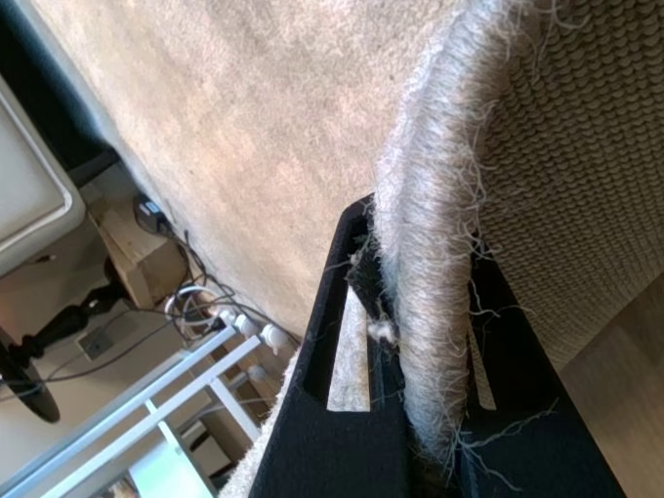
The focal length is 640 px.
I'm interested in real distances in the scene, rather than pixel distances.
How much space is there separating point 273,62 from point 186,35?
0.554 feet

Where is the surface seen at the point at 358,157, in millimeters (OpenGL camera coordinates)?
(19, 67, -471)

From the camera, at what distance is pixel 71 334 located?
1896 millimetres

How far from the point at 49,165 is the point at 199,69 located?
0.857 m

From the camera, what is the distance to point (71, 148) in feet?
5.266

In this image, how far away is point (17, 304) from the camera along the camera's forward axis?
6.357ft

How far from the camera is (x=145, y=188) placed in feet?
4.866

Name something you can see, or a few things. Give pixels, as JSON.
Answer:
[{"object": "tan woven backing", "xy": [652, 85]}]

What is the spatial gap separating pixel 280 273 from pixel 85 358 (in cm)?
146.8

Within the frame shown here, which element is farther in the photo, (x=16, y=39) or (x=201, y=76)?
(x=16, y=39)

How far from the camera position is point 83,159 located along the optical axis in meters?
1.531

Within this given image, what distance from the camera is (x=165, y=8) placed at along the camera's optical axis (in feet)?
2.041

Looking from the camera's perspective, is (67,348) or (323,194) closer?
(323,194)

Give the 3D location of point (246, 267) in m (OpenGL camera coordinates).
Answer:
(-0.143, -0.032, -1.070)

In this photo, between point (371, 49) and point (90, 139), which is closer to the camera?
point (371, 49)

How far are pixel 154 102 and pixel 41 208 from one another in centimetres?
60.0

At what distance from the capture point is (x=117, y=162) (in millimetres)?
1506

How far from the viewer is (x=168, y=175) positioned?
1135mm
